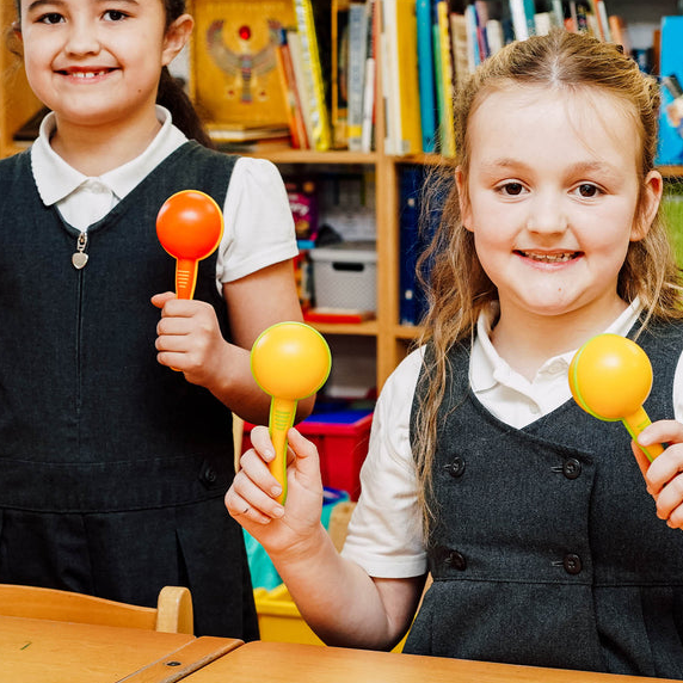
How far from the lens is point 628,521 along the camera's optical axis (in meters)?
1.21

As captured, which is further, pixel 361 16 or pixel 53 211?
pixel 361 16

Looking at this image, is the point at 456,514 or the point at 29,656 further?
the point at 456,514

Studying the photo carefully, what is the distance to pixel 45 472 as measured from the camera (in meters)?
1.47

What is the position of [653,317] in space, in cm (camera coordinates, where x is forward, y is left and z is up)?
(128, -31, 2)

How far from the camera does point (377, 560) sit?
130 centimetres

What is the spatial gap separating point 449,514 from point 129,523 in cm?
39

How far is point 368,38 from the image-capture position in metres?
2.92

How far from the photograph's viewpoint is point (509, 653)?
122cm

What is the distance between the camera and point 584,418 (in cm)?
123

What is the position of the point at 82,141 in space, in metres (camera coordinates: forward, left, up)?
(1.52, 0.30, 0.23)

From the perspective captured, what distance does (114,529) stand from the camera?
1.45 m

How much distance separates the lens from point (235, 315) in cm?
151

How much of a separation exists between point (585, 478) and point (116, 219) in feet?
2.02

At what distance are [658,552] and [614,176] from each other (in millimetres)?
347

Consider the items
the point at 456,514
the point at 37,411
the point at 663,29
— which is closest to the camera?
the point at 456,514

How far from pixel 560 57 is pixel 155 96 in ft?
1.72

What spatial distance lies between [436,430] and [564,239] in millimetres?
240

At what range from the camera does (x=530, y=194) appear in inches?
47.5

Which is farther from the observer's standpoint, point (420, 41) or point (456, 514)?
point (420, 41)

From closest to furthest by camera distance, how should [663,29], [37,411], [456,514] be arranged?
[456,514], [37,411], [663,29]

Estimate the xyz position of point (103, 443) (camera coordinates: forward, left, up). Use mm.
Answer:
(1463, 268, -115)

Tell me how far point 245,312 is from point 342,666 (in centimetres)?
56
